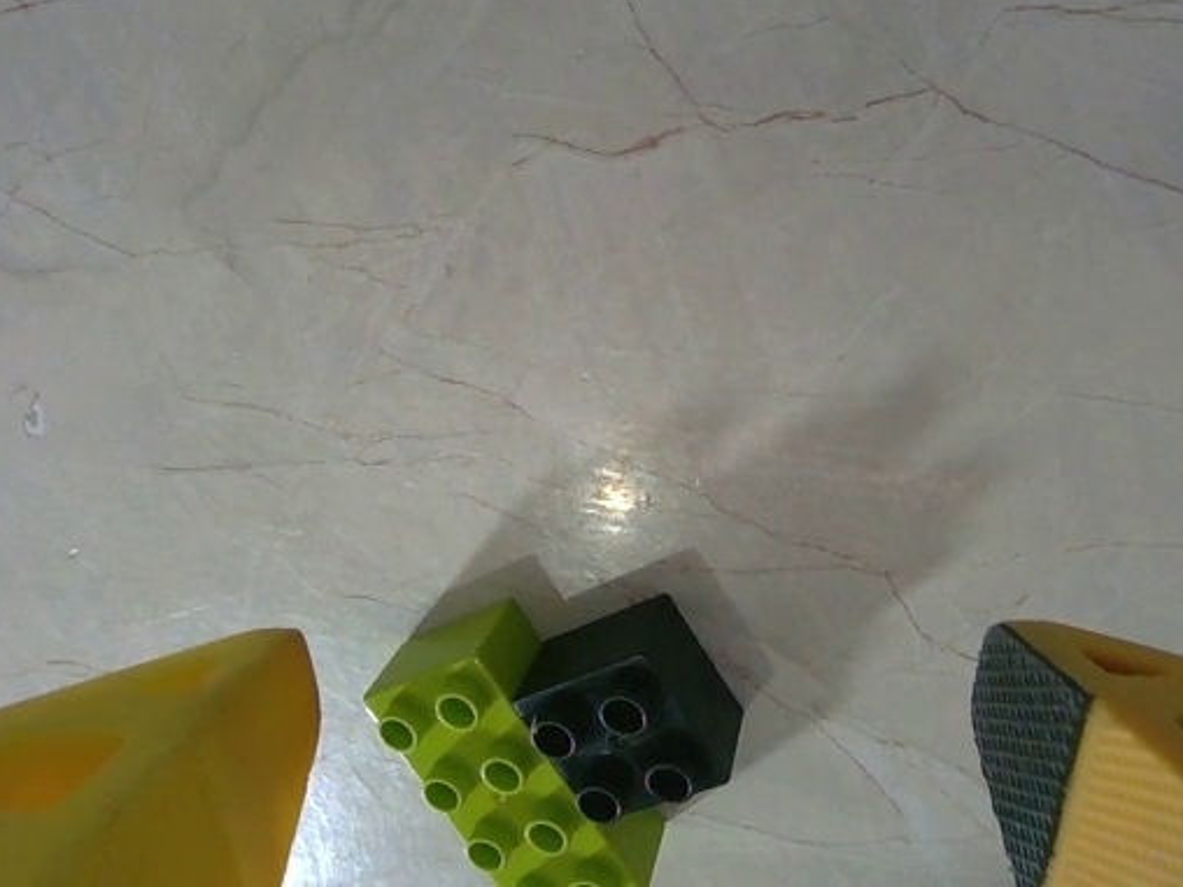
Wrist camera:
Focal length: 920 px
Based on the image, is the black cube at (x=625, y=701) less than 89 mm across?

yes

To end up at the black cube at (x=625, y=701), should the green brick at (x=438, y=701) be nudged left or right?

right

